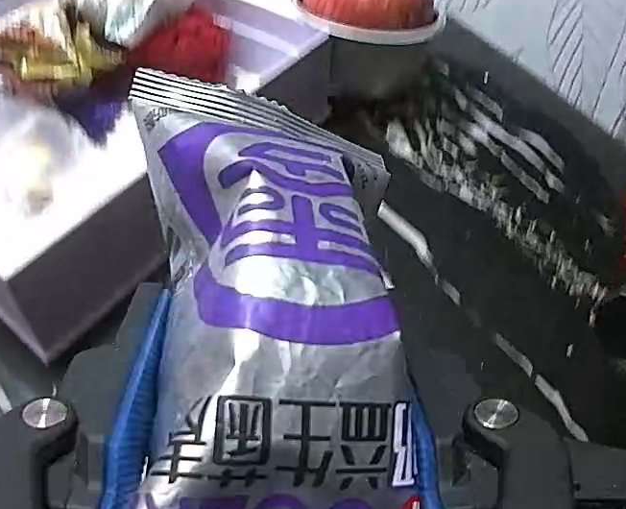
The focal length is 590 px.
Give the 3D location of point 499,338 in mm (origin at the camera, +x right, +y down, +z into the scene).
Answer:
(85, 41, 261)

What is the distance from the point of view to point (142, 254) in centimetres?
26.0

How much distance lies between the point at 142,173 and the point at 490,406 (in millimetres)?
186

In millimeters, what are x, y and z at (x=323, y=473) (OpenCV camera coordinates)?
(2, 29, 75)

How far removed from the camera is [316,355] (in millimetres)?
78

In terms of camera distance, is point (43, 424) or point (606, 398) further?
point (606, 398)

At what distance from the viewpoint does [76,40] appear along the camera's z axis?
300 millimetres

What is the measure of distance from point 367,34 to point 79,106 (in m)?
0.179

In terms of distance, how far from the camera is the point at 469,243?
0.968ft

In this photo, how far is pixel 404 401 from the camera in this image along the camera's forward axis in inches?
3.31

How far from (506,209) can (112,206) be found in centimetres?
20.4

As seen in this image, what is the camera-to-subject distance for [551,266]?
0.944ft

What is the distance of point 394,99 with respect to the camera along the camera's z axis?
0.366m

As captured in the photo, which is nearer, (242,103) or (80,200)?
(242,103)

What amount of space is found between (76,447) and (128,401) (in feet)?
0.035

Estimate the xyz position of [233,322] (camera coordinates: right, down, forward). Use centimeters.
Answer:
(-1.0, 0.9, 7.9)

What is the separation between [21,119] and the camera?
0.926 ft

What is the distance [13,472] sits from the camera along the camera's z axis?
6.8 centimetres

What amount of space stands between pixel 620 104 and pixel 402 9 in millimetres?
264

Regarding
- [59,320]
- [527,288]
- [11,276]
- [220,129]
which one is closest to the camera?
[220,129]

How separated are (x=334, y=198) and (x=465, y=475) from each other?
0.050m

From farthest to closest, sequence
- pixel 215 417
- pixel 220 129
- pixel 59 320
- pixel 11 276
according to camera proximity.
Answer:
pixel 59 320 → pixel 11 276 → pixel 220 129 → pixel 215 417

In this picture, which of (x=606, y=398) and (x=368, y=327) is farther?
(x=606, y=398)
